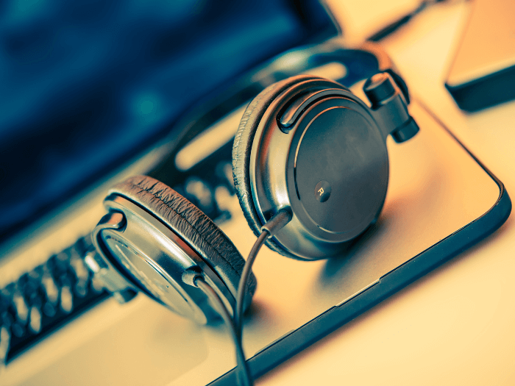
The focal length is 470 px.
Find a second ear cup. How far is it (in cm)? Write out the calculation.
Location: (188, 229)
Endpoints: (128, 179), (254, 286)
Apparent span = √((254 − 128)² + (286 − 179)²) = 165 px
Real span ≈ 7.0 cm
Distance from the camera = focal length × real span / apparent span = 470 × 7.0 / 165 = 19.9 cm
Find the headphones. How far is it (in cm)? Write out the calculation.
Location: (271, 182)
Endpoints: (107, 285), (407, 103)
Apparent span = √((407 − 107)² + (285 − 103)²) = 351 px
Real span ≈ 14.9 cm
Distance from the camera = focal length × real span / apparent span = 470 × 14.9 / 351 = 20.0 cm
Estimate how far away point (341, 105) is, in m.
0.206
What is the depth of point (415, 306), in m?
0.195
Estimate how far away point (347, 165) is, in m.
0.207
